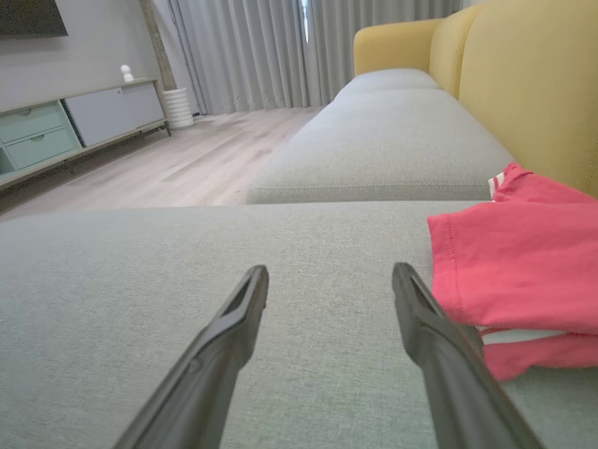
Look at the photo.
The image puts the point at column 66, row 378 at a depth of 0.21 m.
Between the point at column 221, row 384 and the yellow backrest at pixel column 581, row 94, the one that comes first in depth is the point at column 221, row 384.
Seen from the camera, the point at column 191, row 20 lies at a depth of 3.54 m.
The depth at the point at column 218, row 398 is 0.07 m.
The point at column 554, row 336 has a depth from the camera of 0.15 m.
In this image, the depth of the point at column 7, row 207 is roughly 1.81 m.
